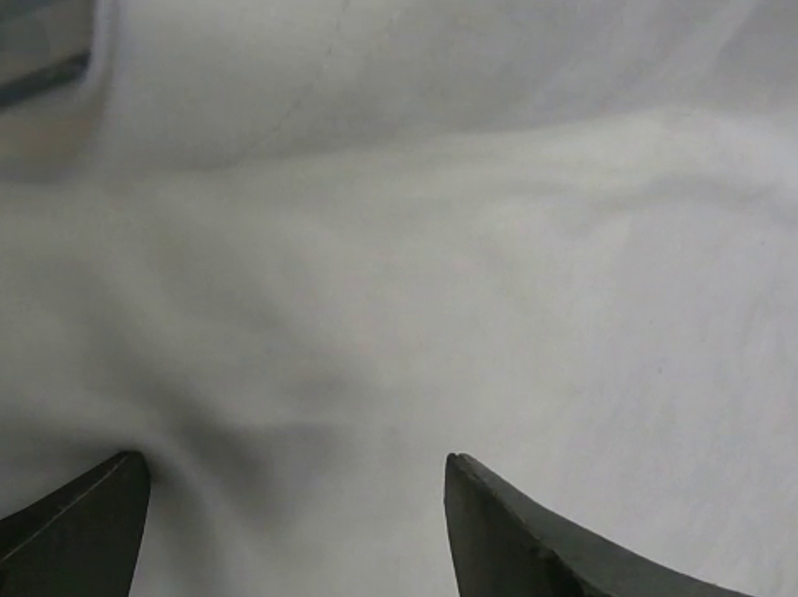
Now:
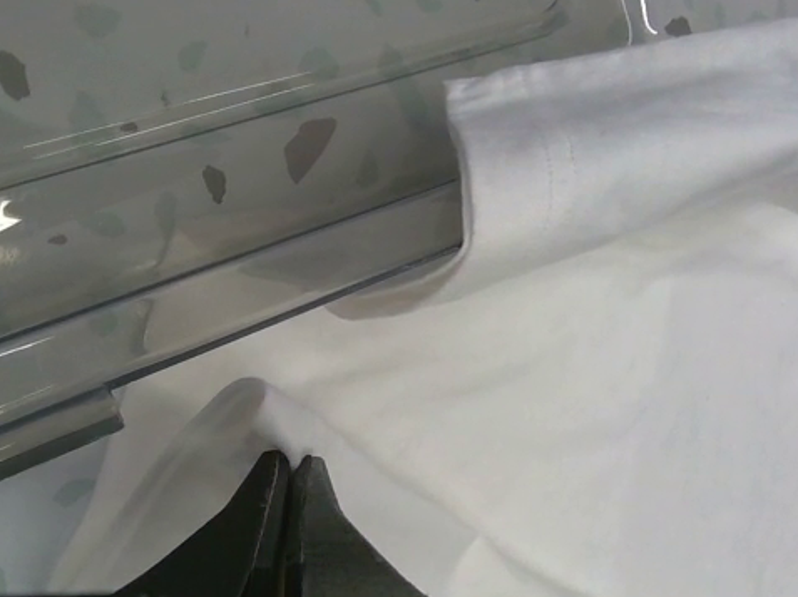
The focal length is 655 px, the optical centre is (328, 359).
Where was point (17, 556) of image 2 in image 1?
out of view
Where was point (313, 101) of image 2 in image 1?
out of view
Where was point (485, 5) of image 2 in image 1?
out of view
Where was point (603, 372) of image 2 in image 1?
[543, 211]
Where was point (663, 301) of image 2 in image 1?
[628, 105]
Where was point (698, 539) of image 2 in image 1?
[657, 424]
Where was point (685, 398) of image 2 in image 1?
[650, 244]
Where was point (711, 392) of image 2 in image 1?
[684, 233]
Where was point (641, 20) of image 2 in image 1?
out of view
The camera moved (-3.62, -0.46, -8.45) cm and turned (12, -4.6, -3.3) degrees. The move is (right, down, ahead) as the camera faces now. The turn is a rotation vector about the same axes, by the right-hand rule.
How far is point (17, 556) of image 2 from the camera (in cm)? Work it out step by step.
Match in image 1: out of view, so can't triangulate
Estimated depth ≈ 19.1 cm
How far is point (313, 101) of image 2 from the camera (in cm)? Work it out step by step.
Match in image 1: out of view, so can't triangulate
Estimated depth ≈ 22.4 cm
